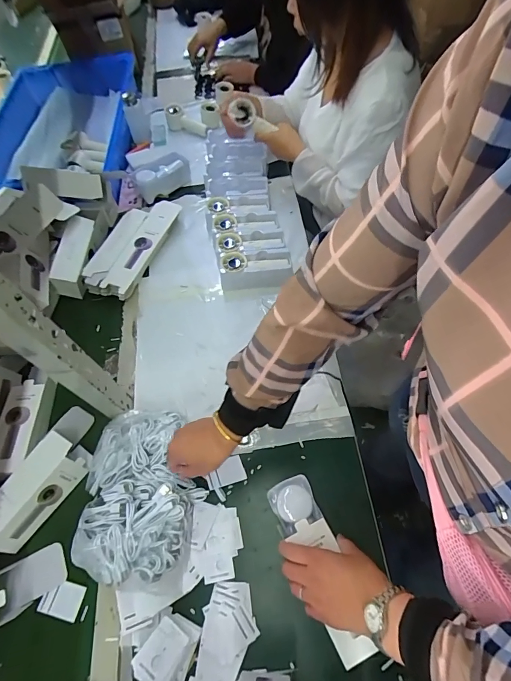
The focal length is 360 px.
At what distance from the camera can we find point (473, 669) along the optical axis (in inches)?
10.65

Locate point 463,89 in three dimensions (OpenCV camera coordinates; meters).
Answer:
(0.103, -0.125, 0.183)

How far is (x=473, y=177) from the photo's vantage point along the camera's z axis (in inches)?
7.46

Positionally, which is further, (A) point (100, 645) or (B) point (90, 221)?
(B) point (90, 221)

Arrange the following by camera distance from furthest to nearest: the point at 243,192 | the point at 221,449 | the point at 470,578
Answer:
the point at 243,192 → the point at 221,449 → the point at 470,578

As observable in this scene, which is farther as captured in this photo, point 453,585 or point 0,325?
point 0,325

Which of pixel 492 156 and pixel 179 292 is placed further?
pixel 179 292

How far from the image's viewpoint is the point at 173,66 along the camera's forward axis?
4.673ft

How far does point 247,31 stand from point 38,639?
187.9cm

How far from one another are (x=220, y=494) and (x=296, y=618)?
20.8cm

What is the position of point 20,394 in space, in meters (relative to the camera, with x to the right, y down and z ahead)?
(-0.451, 0.105, 0.676)

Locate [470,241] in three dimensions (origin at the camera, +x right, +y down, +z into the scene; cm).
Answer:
(11.1, -5.1, 18.6)

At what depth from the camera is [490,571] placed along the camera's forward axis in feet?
1.116

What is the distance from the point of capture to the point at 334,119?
789mm

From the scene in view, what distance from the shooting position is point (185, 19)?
163.3cm

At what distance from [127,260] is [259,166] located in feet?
1.438

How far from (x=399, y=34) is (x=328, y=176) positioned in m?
0.269

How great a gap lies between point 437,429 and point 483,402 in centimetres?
16.4

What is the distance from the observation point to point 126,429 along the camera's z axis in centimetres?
62.2

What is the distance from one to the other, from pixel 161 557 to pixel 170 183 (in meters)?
0.897

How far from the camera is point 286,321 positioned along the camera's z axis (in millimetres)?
373

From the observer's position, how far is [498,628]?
288 mm

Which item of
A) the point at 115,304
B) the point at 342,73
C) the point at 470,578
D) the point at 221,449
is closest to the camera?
the point at 470,578
